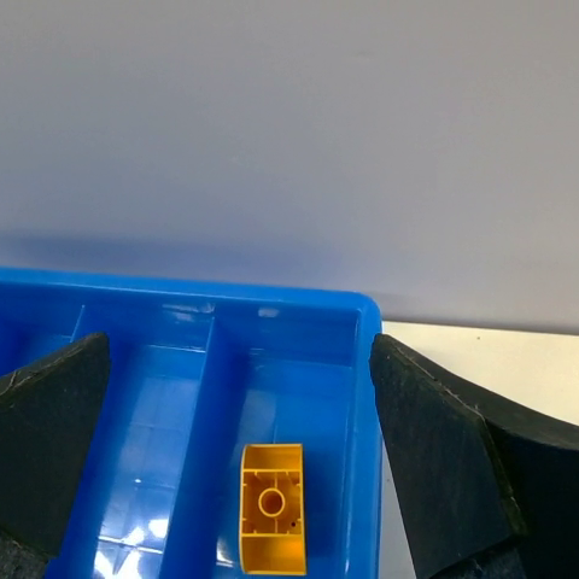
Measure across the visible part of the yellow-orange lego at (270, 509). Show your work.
Real size ≈ 3.1 cm
Edge pixels: (240, 509), (303, 509)
Apparent size = 303 − 240 = 63 px
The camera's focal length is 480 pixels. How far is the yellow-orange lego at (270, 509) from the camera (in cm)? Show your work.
Depth = focal length × real size / apparent size = 480 × 3.1 / 63 = 23.6 cm
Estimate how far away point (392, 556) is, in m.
0.255
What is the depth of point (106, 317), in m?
0.293
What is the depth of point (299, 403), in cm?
29.9
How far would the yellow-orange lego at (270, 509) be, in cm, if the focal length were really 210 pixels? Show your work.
Depth = focal length × real size / apparent size = 210 × 3.1 / 63 = 10.3 cm
